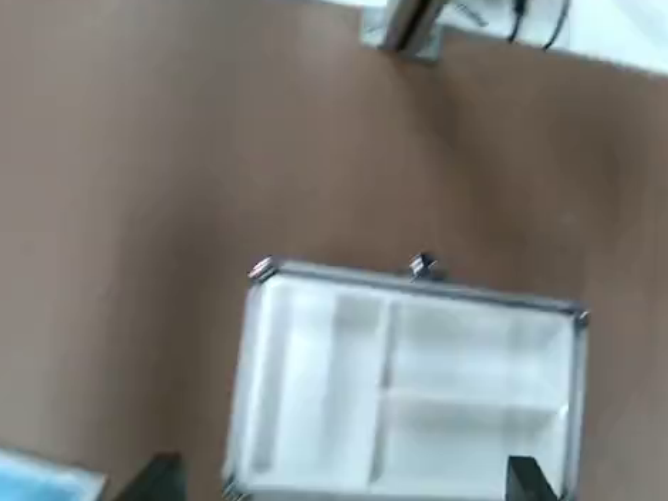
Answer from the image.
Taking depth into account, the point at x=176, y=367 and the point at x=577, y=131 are 45 cm apart.
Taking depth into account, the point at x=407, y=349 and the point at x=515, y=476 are 28 cm apart.
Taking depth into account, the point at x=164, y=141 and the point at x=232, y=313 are 16 cm apart.
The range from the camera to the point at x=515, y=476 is 12 cm.
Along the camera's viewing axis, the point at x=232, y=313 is 48 cm out.
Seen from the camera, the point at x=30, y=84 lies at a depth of 49 cm.
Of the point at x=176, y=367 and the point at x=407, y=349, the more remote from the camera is the point at x=176, y=367.
